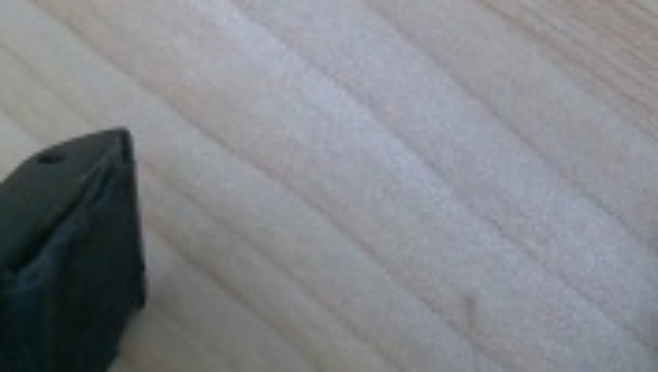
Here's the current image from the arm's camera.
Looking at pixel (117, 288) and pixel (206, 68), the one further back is pixel (206, 68).
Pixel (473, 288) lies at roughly 10.3 centimetres from the camera.
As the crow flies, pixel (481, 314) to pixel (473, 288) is 0.3 centimetres.
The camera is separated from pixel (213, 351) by 10.2 centimetres.
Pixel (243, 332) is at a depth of 10.3 centimetres.
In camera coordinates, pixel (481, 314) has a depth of 10.2 centimetres.
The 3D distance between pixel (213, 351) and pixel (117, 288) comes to 2.2 centimetres.
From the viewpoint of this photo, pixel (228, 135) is 11.4 centimetres away.
